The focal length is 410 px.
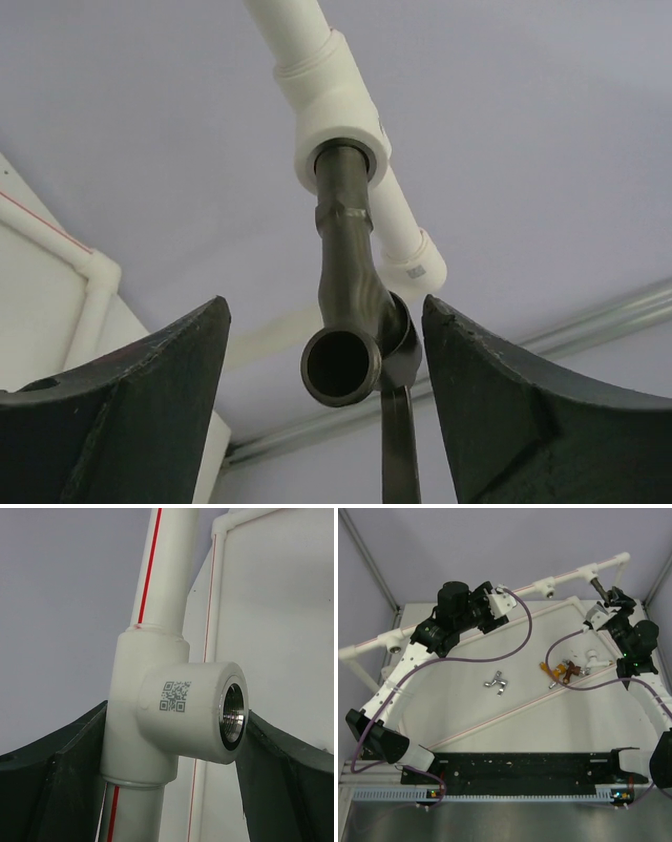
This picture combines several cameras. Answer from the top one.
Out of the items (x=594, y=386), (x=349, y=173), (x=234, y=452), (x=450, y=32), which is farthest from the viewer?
(x=234, y=452)

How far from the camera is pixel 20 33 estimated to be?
423 mm

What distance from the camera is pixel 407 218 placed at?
0.707 feet

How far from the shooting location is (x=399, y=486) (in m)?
0.107

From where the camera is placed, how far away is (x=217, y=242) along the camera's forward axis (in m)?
0.517

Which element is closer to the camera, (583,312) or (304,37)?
(304,37)

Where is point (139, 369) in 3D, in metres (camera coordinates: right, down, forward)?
(-0.041, 0.023, 0.084)

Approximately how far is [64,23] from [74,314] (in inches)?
12.15

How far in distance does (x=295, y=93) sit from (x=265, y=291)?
0.414 meters

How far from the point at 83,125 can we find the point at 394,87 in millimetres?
350

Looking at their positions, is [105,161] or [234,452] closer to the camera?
[105,161]

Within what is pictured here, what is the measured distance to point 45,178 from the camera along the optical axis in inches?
19.02

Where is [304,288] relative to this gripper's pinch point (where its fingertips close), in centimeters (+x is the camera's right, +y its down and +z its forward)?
(-3.7, 2.3, 39.3)

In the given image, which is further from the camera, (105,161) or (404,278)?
(105,161)

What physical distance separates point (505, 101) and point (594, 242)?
0.213 meters

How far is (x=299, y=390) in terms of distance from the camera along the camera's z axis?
2.016 feet

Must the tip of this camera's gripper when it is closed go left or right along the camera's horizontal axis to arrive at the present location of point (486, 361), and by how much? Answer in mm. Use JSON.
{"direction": "right", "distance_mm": 37}

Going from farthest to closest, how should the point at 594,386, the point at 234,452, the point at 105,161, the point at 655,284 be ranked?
the point at 234,452 → the point at 655,284 → the point at 105,161 → the point at 594,386

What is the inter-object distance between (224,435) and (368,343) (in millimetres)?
610

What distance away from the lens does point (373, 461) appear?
548 mm

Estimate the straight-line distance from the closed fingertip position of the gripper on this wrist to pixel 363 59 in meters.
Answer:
0.357

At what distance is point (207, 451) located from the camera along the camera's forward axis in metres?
0.572

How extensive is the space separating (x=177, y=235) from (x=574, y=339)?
20.84 inches

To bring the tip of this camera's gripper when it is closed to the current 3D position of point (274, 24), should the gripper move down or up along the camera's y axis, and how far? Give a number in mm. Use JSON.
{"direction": "up", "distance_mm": 98}

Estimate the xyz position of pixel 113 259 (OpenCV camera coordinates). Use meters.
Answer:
(-0.286, 0.004, 0.523)

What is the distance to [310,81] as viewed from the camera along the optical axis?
148mm

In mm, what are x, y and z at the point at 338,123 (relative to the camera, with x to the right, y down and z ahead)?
(1, -46, 145)
